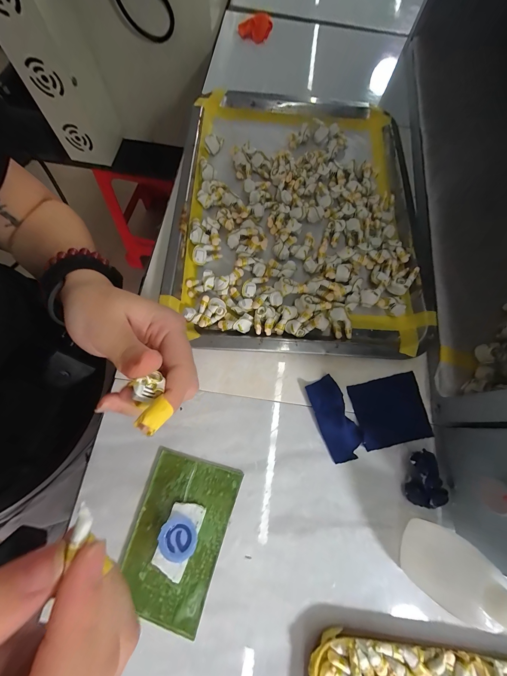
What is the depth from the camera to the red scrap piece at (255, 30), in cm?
40.4
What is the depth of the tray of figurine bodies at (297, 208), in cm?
29.1
